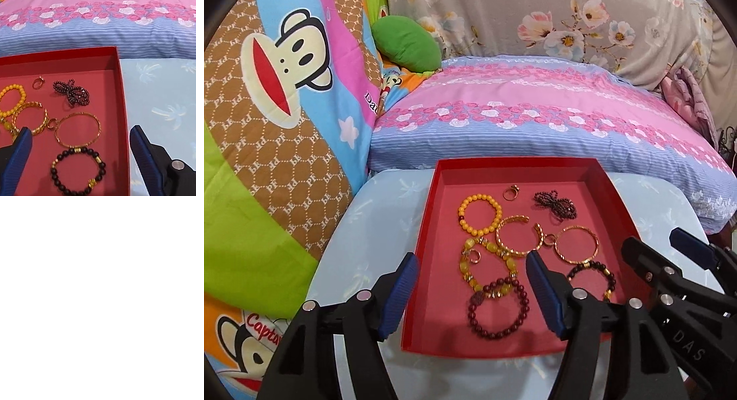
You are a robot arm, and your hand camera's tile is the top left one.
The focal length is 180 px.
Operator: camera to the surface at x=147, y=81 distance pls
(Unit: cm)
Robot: 27.8 cm.
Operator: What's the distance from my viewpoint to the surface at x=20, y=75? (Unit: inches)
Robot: 12.1 in.
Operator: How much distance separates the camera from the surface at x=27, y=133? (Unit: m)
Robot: 0.106 m.
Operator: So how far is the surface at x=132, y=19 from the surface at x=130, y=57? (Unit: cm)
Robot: 8.9 cm.
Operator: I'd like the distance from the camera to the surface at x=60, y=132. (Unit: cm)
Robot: 23.3 cm.
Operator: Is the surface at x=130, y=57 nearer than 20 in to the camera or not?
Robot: Yes.
